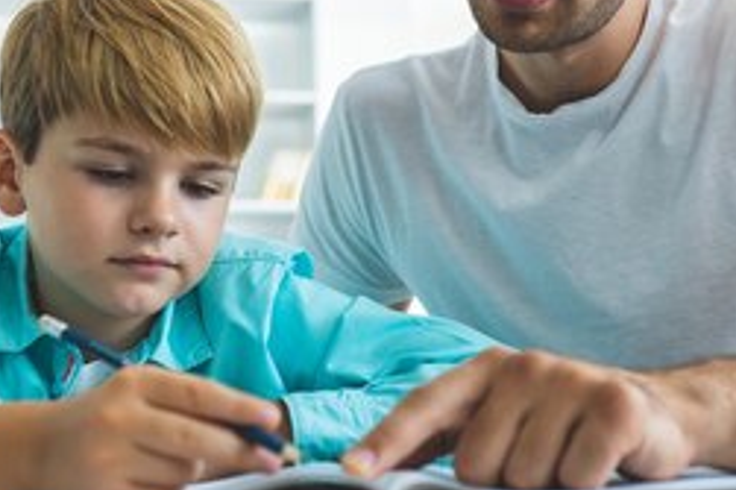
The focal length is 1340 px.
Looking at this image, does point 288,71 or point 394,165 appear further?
point 288,71

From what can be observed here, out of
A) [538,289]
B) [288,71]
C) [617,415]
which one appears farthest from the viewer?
[288,71]

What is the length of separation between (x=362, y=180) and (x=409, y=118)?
89 mm

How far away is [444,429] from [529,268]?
2.40 ft

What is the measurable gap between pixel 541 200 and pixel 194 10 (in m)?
0.41

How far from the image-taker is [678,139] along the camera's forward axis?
1.31m

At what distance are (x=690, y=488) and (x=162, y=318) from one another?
574 mm

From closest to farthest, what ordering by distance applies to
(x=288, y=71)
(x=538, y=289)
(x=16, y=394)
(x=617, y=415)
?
(x=617, y=415) → (x=16, y=394) → (x=538, y=289) → (x=288, y=71)

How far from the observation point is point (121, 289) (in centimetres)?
104

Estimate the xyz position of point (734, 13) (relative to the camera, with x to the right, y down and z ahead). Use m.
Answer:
(0.36, -0.23, 1.34)

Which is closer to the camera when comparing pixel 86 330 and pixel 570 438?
pixel 570 438

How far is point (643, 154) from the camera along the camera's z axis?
1.32 meters

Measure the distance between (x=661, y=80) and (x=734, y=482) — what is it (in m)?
0.78

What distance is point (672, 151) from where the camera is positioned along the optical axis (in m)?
1.31

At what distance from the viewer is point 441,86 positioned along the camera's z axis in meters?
1.49

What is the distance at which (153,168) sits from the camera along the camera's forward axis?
42.4 inches

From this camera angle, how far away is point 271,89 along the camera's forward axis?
15.5 feet

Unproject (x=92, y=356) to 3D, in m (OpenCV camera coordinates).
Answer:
(-0.21, 0.08, 1.01)

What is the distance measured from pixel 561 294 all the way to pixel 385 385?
1.62 feet

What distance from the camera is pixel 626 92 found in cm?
133

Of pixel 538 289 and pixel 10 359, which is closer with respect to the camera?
pixel 10 359

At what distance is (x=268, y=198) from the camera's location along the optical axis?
172 inches

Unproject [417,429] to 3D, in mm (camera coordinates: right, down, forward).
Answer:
(22, 84, 628)
